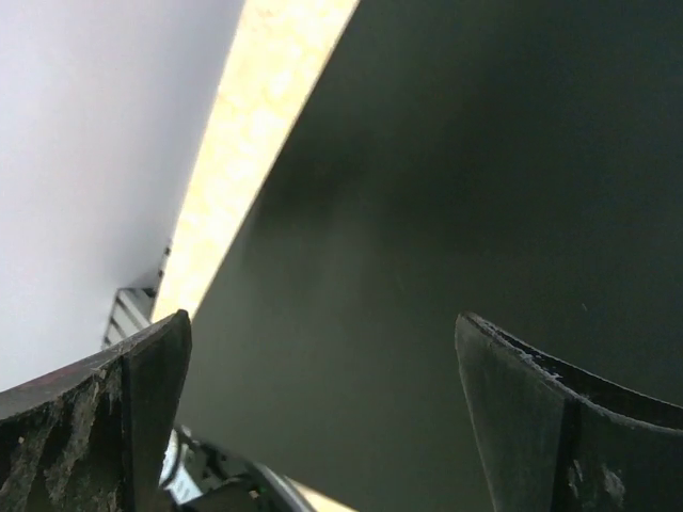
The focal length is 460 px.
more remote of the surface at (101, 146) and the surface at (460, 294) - the surface at (101, 146)
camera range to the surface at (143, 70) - 17.9 inches
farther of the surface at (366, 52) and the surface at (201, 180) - the surface at (201, 180)
